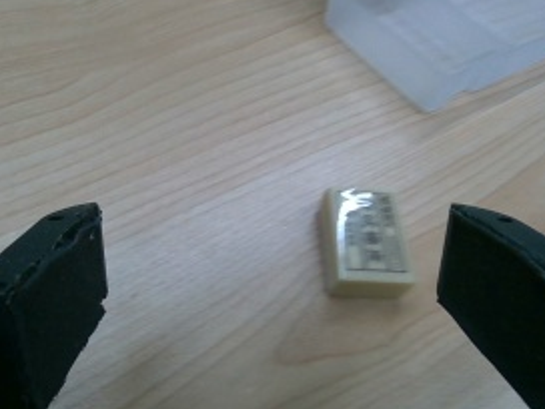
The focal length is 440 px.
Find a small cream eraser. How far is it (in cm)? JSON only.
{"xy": [363, 247], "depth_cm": 12.9}
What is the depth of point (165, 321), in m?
0.123
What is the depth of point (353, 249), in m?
0.129
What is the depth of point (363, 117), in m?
0.174
